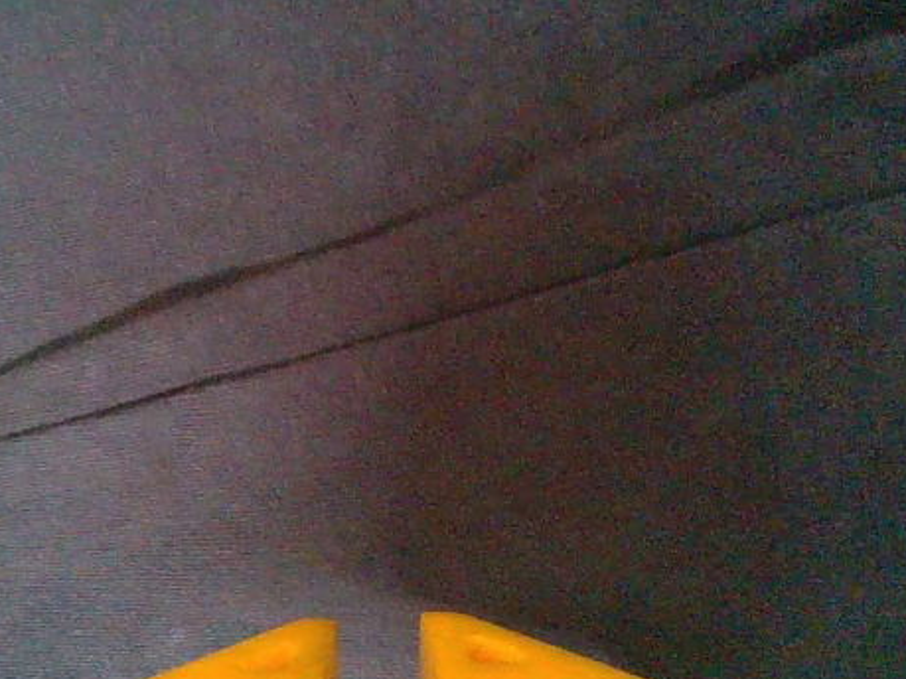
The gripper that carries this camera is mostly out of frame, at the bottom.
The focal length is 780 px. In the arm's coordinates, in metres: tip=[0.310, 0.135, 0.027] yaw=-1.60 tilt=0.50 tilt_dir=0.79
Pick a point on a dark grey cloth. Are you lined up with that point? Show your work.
Dark grey cloth: pixel (644, 405)
Spot straight below the gripper: (423, 599)
Error right in the picture ≈ 0.028 m
Error up in the picture ≈ 0.029 m
Picture right, in the arm's axes = (cos(yaw), sin(yaw)) = (cos(-1.60), sin(-1.60)) = (-0.029, -1.000)
Picture up, in the arm's axes = (-sin(yaw), cos(yaw)) = (1.000, -0.029)
Move = error right × picture right + error up × picture up = 0.028 × (-0.029, -1.000) + 0.029 × (1.000, -0.029) = (0.028, -0.029) m
Goal = tip + move = (0.310, 0.135) + (0.028, -0.029) = (0.338, 0.106) m
Distance to move = √(0.028² + (-0.029)²) = 0.040 m
Lined up (within 0.02 m)? 0.040 ≥ 0.02, so no
